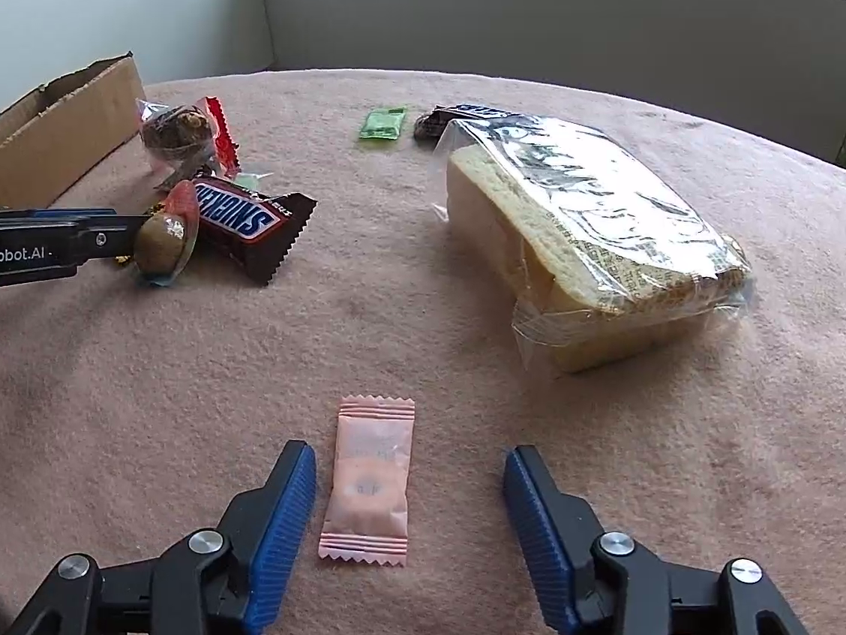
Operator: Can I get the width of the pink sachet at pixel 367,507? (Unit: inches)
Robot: 0.8
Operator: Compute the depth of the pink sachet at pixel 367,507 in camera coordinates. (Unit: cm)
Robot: 11.6
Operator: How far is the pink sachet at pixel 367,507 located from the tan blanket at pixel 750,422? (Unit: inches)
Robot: 5.0
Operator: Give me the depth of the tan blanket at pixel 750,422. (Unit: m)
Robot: 0.122
